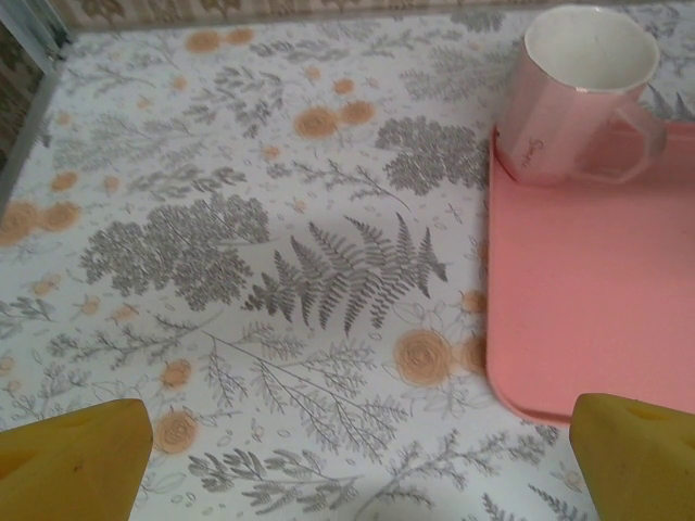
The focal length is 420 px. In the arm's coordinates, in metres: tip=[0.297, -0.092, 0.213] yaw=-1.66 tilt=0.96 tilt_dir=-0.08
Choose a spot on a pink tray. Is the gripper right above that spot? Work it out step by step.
Pink tray: at (592, 290)
Spot straight below the gripper: (363, 468)
Gap right in the image ≈ 0.171 m
Gap up in the image ≈ 0.116 m
Image right, in the arm's axes = (cos(yaw), sin(yaw)) = (cos(-1.66), sin(-1.66)) = (-0.089, -0.996)
Image up, in the arm's axes = (-sin(yaw), cos(yaw)) = (0.996, -0.089)
Move = gap right × image right + gap up × image up = 0.171 × (-0.089, -0.996) + 0.116 × (0.996, -0.089) = (0.100, -0.181) m
Target = tip + move = (0.297, -0.092) + (0.100, -0.181) = (0.397, -0.273) m
Length of the move = √(0.100² + (-0.181)²) = 0.207 m
Lined up (within 0.02 m)? 0.207 ≥ 0.02, so no
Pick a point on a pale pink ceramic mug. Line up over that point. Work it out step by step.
Pale pink ceramic mug: at (588, 64)
Spot straight below the gripper: (363, 468)
Gap right in the image ≈ 0.164 m
Gap up in the image ≈ 0.248 m
Image right, in the arm's axes = (cos(yaw), sin(yaw)) = (cos(-1.66), sin(-1.66)) = (-0.089, -0.996)
Image up, in the arm's axes = (-sin(yaw), cos(yaw)) = (0.996, -0.089)
Move = gap right × image right + gap up × image up = 0.164 × (-0.089, -0.996) + 0.248 × (0.996, -0.089) = (0.232, -0.185) m
Target = tip + move = (0.297, -0.092) + (0.232, -0.185) = (0.529, -0.277) m
Length of the move = √(0.232² + (-0.185)²) = 0.297 m
Lined up to begin with (within 0.02 m)? 0.297 ≥ 0.02, so no
